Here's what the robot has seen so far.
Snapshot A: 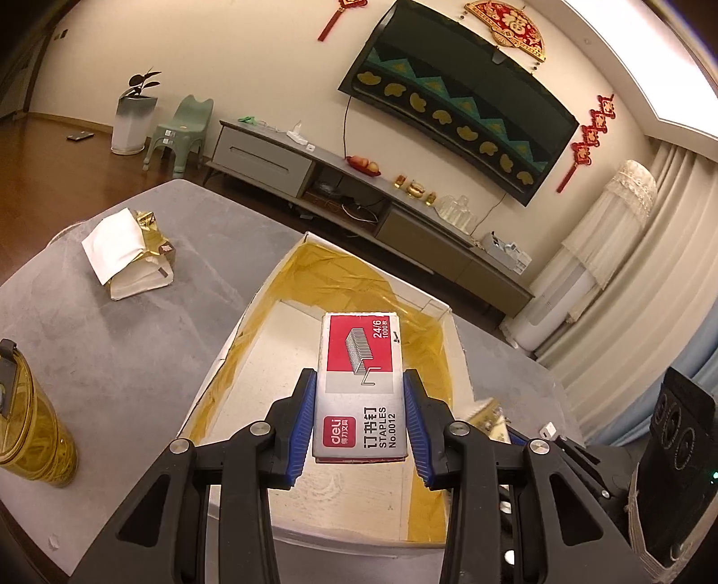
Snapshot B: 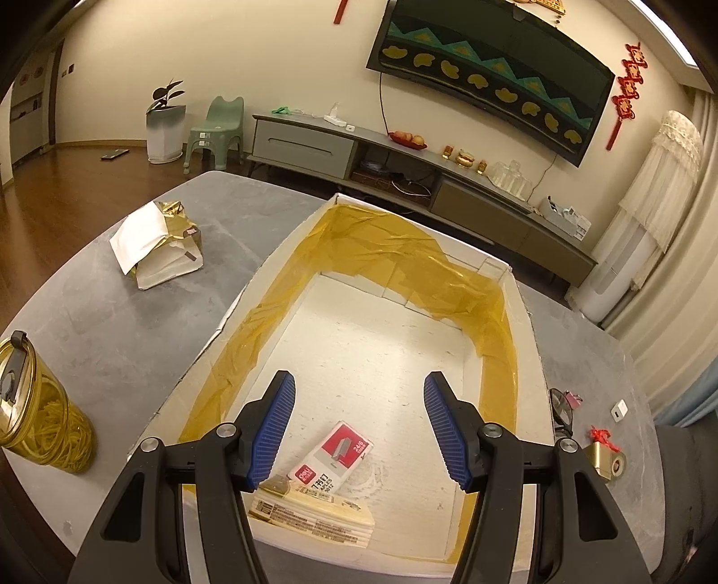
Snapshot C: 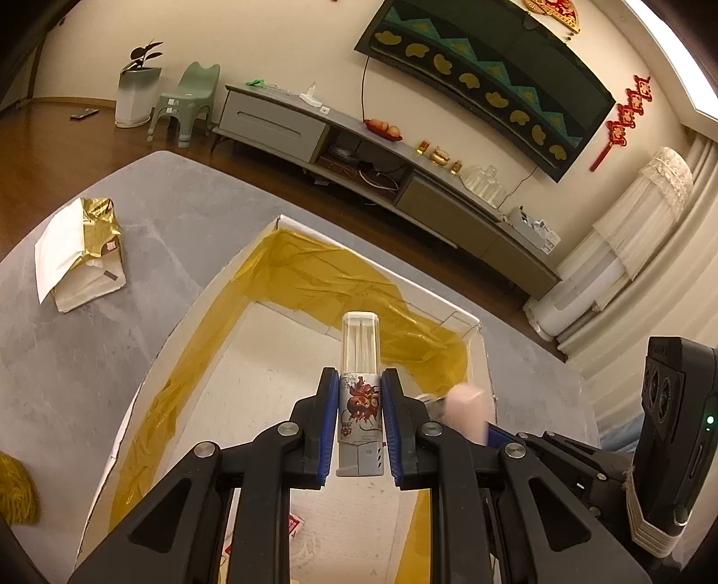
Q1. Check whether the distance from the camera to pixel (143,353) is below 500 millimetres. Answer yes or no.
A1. Yes

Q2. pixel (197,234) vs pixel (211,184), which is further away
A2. pixel (211,184)

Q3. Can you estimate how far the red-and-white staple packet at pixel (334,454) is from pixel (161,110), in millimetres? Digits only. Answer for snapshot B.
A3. 2270

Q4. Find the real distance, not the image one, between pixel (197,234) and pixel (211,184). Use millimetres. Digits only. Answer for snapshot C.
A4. 145

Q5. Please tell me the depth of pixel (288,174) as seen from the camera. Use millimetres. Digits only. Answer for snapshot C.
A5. 1487

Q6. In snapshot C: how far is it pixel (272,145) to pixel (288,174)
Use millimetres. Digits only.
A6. 262

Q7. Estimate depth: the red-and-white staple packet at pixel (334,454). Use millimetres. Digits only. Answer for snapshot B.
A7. 200

